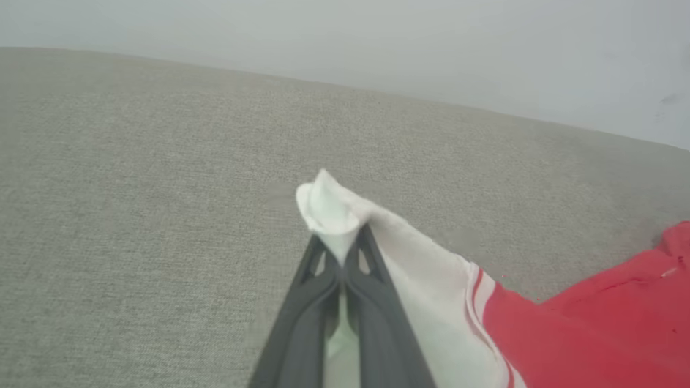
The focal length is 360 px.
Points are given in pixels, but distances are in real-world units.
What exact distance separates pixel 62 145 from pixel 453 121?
1.232 feet

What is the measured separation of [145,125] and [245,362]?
8.91 inches

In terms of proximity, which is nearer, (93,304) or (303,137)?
(93,304)

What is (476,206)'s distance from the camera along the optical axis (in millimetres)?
301

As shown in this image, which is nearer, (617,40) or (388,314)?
(388,314)

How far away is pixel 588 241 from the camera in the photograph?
11.51 inches

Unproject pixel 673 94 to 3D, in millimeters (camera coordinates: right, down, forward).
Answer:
(665, -202, 677)

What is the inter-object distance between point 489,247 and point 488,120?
0.24 meters

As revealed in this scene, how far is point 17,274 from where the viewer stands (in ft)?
0.64

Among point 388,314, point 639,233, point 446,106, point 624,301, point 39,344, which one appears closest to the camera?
point 388,314

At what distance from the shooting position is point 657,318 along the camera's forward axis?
0.789 ft

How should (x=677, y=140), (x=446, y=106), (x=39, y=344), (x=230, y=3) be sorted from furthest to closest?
(x=677, y=140), (x=230, y=3), (x=446, y=106), (x=39, y=344)

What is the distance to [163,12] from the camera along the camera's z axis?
548 millimetres

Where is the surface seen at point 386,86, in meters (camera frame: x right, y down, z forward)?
(0.075, -0.192, 0.640)

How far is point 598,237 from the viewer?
0.30m

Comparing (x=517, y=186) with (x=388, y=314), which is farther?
(x=517, y=186)

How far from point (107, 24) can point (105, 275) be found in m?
0.52

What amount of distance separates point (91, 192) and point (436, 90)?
0.56m

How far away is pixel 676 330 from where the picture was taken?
0.24 metres

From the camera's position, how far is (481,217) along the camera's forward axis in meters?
0.29

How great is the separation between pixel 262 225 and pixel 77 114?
204mm

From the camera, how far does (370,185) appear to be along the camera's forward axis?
11.61 inches

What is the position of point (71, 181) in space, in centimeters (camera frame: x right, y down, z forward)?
(-18.9, -0.9, 25.0)
